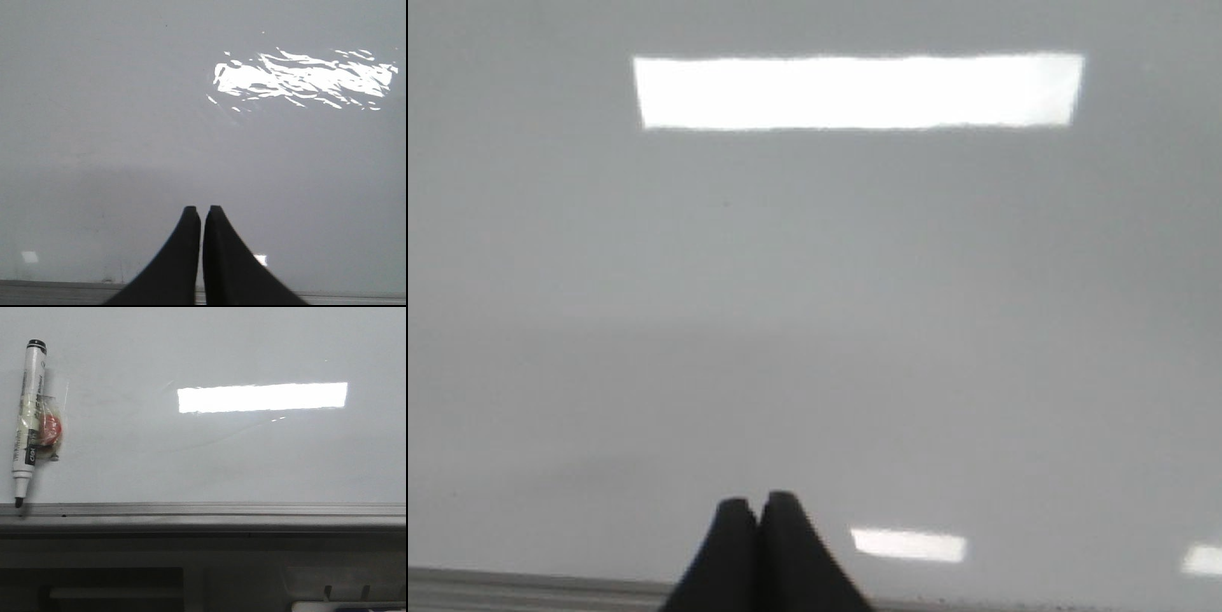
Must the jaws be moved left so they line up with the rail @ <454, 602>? Yes
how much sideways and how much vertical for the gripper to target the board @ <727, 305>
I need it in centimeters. Left: 0.9cm, up: 1.5cm
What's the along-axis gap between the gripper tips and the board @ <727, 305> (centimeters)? Around 8.3cm
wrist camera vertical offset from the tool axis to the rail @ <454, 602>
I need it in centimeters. Down: 4.9cm
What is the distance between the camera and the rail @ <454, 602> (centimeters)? Around 18.1cm
